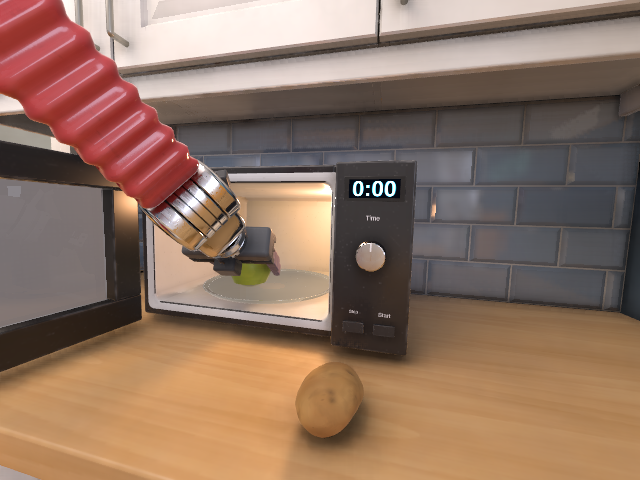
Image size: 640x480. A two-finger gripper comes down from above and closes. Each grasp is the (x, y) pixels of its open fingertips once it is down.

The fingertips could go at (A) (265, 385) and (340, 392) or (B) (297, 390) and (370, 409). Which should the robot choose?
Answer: B

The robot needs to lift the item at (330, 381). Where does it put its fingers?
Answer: [[293, 395], [371, 412]]

